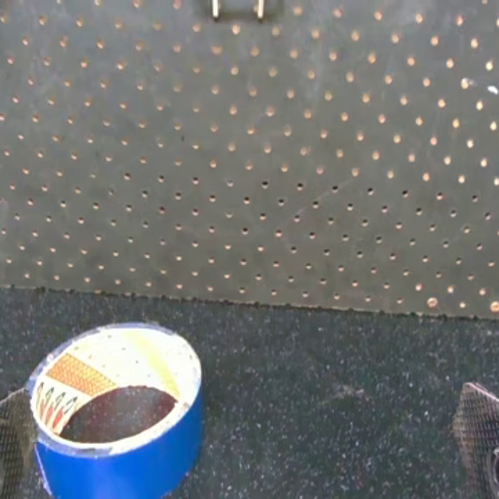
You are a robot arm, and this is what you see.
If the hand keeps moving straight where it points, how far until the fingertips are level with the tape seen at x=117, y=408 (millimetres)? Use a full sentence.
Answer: Projected onto the approach axis, the distance from the fingertips to the tape seen at x=117, y=408 comes to 127 mm.
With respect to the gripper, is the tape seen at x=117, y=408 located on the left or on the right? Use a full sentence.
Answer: To center on the tape seen at x=117, y=408, the arm must translate left.
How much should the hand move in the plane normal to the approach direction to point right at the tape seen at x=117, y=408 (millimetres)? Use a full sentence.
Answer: The alignment correction needed for the tape seen at x=117, y=408 in the gripper's own frame is 82 mm left and 143 mm down.
